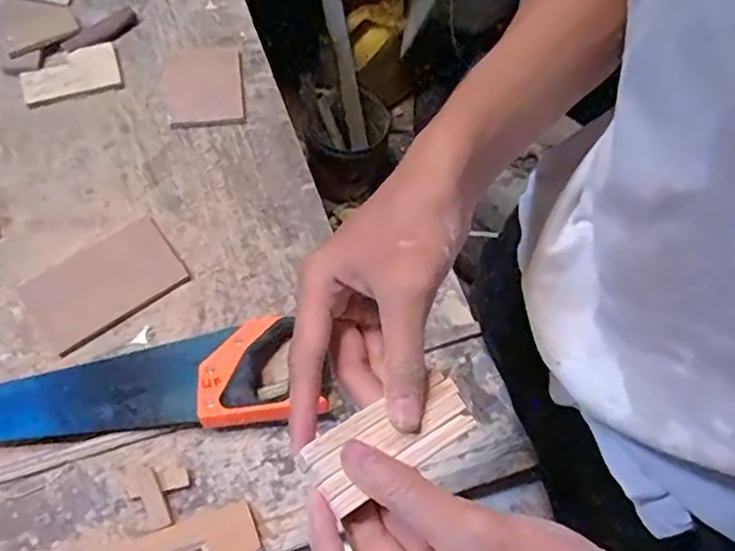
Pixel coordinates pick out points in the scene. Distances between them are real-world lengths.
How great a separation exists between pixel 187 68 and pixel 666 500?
696mm

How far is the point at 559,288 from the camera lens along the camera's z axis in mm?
426

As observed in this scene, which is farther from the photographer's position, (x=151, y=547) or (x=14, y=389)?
(x=14, y=389)

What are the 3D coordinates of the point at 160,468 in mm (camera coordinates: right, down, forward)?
(-197, 183, 557)

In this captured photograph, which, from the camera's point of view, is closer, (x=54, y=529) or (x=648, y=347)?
(x=648, y=347)

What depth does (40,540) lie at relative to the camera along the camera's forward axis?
522mm

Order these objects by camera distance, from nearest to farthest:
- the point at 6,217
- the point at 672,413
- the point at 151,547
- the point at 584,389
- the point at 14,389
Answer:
the point at 672,413
the point at 584,389
the point at 151,547
the point at 14,389
the point at 6,217

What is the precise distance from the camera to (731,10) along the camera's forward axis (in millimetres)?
243

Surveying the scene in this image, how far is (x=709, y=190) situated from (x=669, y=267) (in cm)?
5.2

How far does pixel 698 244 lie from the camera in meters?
0.292

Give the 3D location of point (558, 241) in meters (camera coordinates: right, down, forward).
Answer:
(0.129, -0.021, 0.430)

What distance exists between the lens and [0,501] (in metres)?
0.533

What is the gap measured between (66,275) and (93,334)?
0.074 m

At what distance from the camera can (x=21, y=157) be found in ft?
2.300

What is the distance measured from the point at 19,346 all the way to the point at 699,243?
1.996 ft

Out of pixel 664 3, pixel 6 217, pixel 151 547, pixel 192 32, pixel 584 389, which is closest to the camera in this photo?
pixel 664 3

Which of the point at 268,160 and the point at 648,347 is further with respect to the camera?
the point at 268,160

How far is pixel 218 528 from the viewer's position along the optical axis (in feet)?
1.731

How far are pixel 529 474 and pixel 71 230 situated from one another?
1.789 ft

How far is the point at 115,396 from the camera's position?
0.576 m

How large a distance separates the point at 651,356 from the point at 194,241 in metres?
0.486

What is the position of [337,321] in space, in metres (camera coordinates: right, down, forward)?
(-0.016, 0.025, 0.321)

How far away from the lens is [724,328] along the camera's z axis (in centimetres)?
29.8
